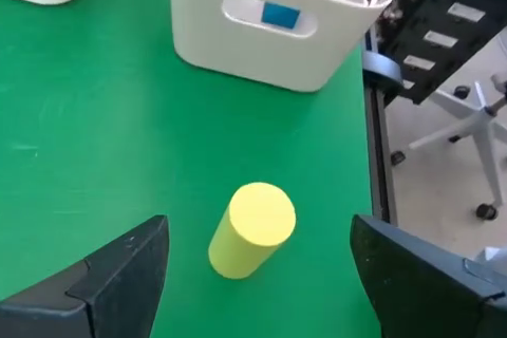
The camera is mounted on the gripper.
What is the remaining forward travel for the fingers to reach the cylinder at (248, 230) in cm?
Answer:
Approximately 3.0 cm
